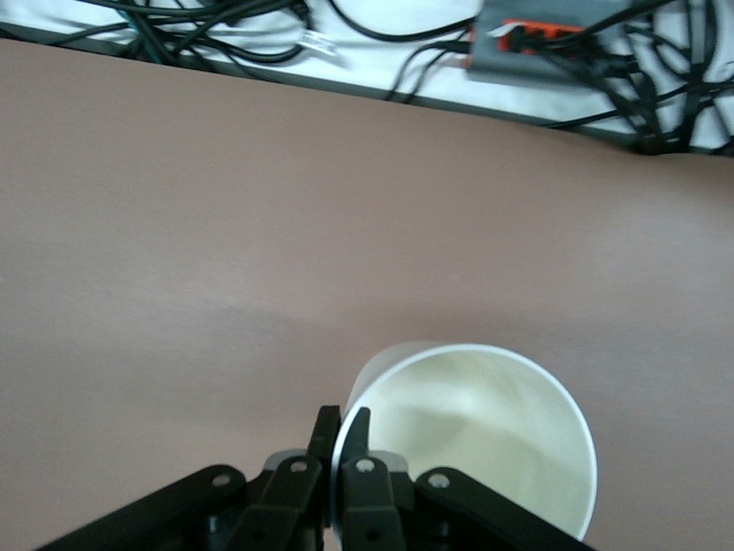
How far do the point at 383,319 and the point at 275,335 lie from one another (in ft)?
0.234

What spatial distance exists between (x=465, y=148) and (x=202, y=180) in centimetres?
18.1

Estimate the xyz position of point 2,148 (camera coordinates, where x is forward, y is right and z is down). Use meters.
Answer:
(0.298, -0.248, -0.089)

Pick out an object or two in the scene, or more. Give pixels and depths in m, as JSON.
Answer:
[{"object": "white plastic cup", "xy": [476, 441], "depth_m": 0.184}]

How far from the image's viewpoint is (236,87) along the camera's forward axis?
30.8 centimetres

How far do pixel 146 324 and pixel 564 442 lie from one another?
0.842 feet

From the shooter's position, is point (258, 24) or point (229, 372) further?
point (258, 24)

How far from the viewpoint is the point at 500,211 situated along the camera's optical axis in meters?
0.305

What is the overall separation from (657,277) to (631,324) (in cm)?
3.8

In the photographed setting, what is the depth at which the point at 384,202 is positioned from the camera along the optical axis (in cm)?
30.3

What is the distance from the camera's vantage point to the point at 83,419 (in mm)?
282

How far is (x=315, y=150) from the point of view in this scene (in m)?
0.305

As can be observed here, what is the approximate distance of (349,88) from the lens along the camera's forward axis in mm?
320

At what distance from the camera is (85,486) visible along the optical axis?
0.278 meters

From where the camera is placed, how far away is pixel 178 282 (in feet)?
0.960

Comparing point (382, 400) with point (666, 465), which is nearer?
point (382, 400)

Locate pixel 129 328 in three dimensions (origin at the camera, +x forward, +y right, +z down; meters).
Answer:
(0.289, -0.158, 0.032)

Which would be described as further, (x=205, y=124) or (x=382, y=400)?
(x=205, y=124)
